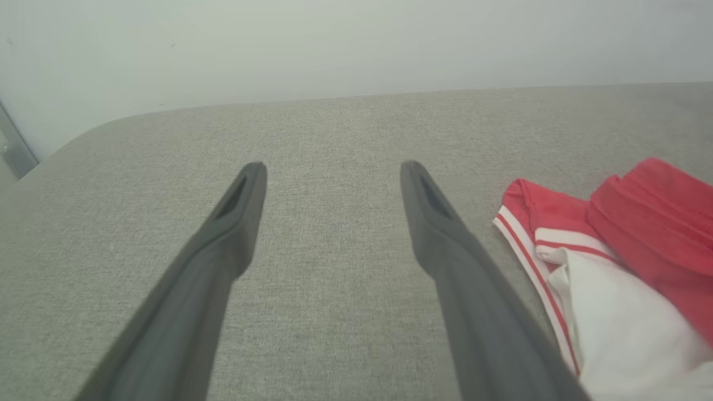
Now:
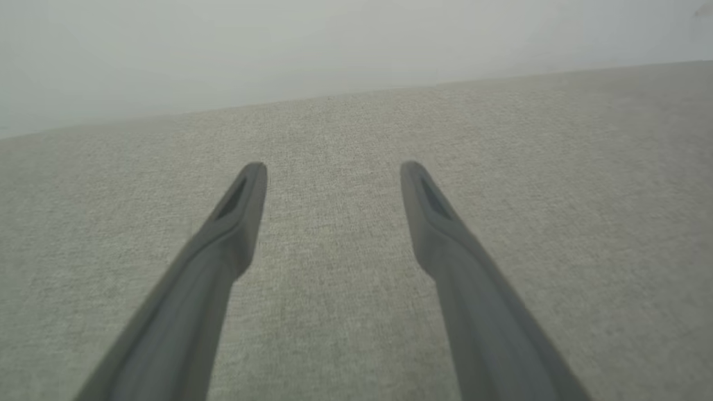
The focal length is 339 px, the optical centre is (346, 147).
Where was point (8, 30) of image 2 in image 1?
[179, 30]
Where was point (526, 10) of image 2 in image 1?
[596, 26]
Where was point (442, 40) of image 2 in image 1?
[516, 50]
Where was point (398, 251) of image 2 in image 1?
[480, 186]
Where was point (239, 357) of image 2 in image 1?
[388, 226]
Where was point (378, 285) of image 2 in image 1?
[468, 202]
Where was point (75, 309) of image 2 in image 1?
[287, 199]
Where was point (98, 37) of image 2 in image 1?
[242, 38]
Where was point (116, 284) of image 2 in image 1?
[307, 189]
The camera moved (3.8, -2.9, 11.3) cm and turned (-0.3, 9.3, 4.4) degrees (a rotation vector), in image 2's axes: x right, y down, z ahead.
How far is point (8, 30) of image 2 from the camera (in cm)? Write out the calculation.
Match in image 1: (179, 30)
Lens distortion: too large to triangulate
Depth by eye ~ 40.7 cm
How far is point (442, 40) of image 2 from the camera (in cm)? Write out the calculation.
Match in image 1: (516, 50)
Lens distortion: small
With the camera's turn undone = (516, 50) rotated by (0.3, -9.3, -4.4) degrees = (445, 44)
Shift in y = 44 - 40 = 4 px, too small to triangulate
Depth by eye ~ 50.4 cm
